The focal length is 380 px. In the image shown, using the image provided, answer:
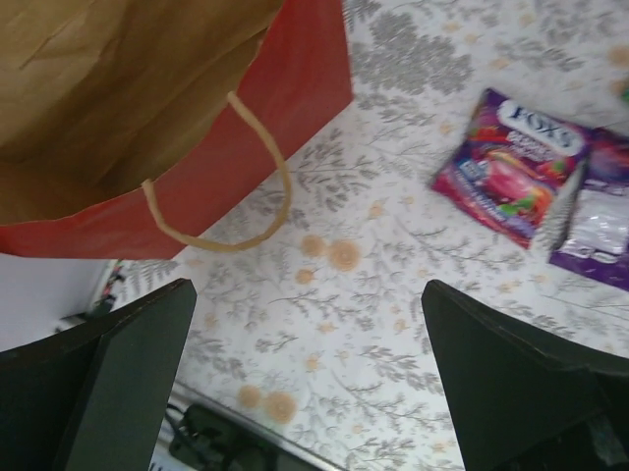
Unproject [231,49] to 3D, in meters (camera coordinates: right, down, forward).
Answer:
(-0.101, -0.227, 0.449)

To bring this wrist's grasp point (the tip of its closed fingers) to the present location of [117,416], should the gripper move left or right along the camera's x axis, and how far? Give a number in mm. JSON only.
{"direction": "left", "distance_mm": 46}

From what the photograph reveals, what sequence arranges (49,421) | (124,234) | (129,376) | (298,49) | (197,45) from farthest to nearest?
(197,45)
(124,234)
(298,49)
(129,376)
(49,421)

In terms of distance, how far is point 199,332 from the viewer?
48.3 cm

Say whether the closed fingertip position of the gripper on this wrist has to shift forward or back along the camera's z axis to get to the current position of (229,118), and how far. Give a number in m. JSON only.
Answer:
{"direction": "forward", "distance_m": 0.080}

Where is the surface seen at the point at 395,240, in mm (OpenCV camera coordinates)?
(95, 0, 464)

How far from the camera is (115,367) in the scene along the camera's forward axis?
93 millimetres

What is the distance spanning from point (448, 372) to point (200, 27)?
1.360ft

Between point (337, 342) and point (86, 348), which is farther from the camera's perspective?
point (337, 342)

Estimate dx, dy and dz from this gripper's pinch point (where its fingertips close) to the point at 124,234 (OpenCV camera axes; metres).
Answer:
(-0.146, -0.024, 0.147)

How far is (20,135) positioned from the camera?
0.323 m

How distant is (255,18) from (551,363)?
46.7 centimetres

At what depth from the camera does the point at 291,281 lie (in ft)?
1.556

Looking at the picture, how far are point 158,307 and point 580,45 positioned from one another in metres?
0.559

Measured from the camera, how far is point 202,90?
18.40 inches

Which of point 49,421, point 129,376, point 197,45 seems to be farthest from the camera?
point 197,45

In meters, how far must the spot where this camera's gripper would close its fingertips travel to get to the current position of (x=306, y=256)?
0.325

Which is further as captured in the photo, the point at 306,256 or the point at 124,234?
the point at 306,256

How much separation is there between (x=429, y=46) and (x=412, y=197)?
0.631 feet

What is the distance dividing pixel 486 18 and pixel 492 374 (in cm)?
51.2

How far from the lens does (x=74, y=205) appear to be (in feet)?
1.229

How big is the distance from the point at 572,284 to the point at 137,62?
0.526m

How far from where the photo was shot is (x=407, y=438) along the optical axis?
448 mm

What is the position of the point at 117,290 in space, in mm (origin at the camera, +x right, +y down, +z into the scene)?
(-266, 67, 506)

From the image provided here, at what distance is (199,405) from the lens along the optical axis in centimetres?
47.3

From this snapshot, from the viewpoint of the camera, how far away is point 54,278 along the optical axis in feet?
1.517

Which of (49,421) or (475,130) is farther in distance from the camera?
(475,130)
